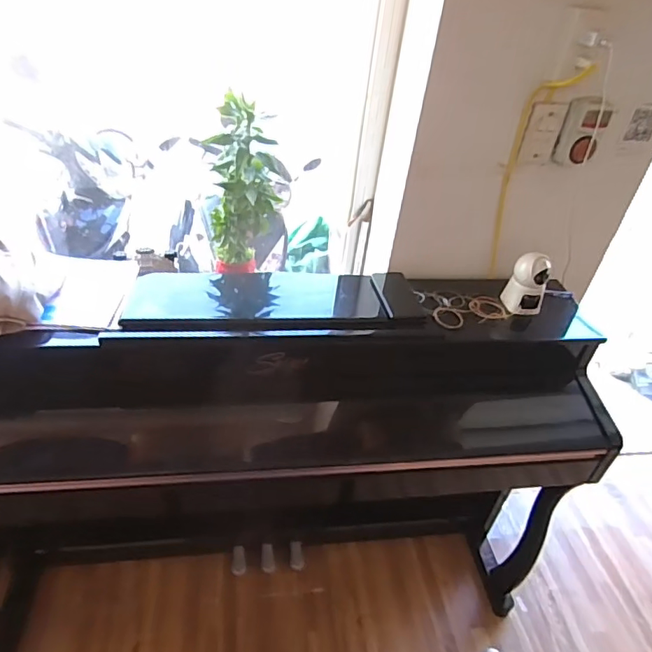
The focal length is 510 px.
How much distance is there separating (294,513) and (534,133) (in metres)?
1.25

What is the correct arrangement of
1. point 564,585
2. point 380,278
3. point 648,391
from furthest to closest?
1. point 648,391
2. point 564,585
3. point 380,278

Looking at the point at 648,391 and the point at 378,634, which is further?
the point at 648,391

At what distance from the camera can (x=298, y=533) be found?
1599mm

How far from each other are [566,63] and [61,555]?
1.75 meters

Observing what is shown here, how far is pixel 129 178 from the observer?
2006mm

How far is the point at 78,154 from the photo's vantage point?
1.80 meters

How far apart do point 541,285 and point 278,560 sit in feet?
3.58

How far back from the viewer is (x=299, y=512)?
1.62m

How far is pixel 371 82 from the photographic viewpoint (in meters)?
1.15

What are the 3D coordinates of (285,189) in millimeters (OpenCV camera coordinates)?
(-156, -530, 1988)

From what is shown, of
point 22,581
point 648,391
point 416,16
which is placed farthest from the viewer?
point 648,391

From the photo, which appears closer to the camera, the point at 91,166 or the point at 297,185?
the point at 91,166

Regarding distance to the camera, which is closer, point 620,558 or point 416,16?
point 416,16

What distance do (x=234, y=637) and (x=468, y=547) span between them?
769mm

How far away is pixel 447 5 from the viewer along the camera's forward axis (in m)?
0.88

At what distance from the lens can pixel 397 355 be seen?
5.642ft

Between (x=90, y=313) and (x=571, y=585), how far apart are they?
1.61 meters

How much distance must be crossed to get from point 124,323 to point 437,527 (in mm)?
1236

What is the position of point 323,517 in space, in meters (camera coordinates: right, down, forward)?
(-0.008, 0.610, 1.635)

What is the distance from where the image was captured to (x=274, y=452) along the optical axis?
198.3cm

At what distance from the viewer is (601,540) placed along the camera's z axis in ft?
5.89

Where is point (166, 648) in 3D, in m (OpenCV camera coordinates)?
(-0.427, 0.861, 1.371)
